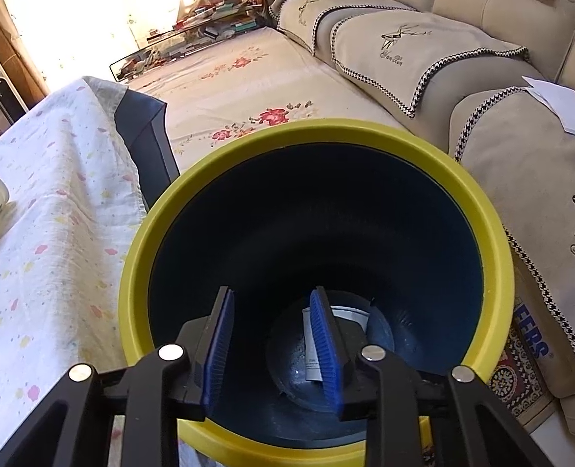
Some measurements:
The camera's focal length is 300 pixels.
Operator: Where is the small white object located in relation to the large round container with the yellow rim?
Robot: Inside the container, at the bottom.
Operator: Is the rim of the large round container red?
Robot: No, the rim of the container is yellow.
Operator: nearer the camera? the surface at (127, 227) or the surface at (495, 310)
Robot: The surface at (495, 310).
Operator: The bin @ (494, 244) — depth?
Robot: 13.7 centimeters.
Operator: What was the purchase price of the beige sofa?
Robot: The photo cannot show this.
